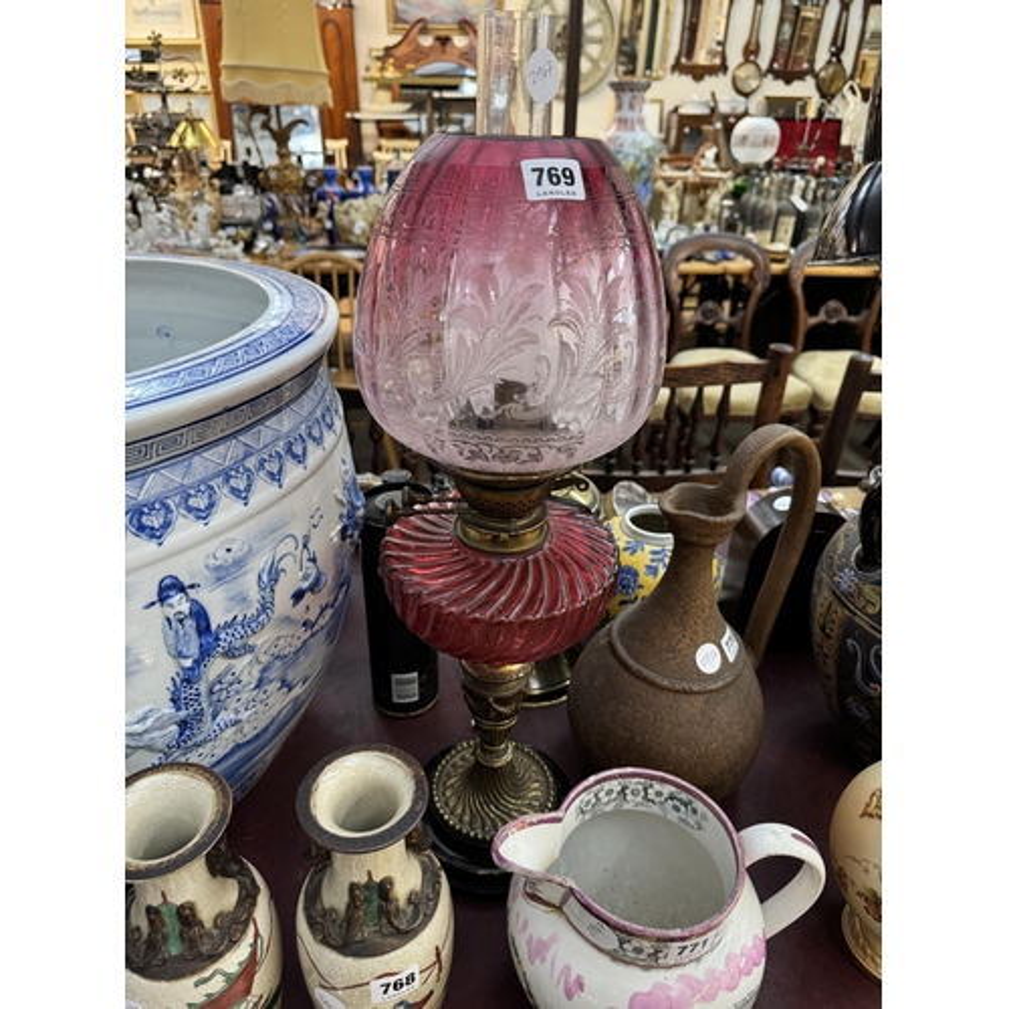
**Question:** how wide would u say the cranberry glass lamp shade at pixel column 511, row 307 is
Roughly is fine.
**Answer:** 7 inches

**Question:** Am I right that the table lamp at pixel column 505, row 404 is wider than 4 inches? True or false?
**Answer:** true

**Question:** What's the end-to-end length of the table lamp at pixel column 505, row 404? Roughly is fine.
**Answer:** Estimated 21 inches.

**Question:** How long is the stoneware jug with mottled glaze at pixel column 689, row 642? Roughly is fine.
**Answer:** I'd guess 11 inches.

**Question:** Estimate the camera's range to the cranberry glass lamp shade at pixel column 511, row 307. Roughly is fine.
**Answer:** Somewhere near 25 inches.

